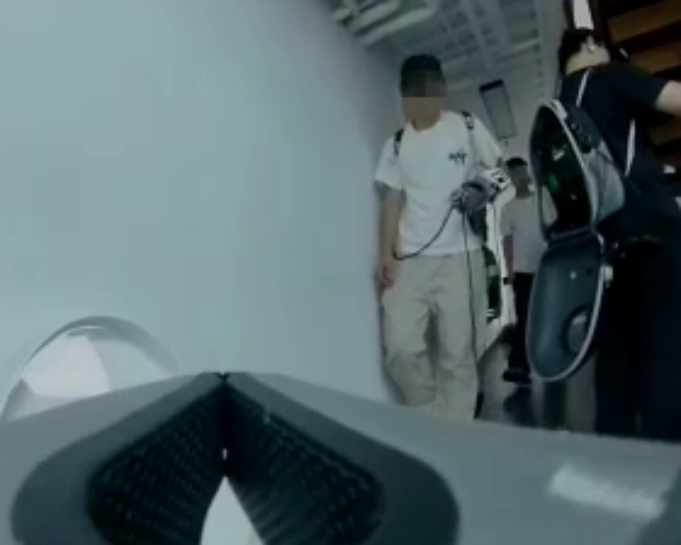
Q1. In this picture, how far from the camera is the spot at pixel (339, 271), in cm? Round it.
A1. approx. 130 cm

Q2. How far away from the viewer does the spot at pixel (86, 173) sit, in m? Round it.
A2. approx. 0.51 m

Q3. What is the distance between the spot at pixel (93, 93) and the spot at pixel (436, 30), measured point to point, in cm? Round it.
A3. approx. 244 cm

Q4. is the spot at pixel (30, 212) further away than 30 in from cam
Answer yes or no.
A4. no

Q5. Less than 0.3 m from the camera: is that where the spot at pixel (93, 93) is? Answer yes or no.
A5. no

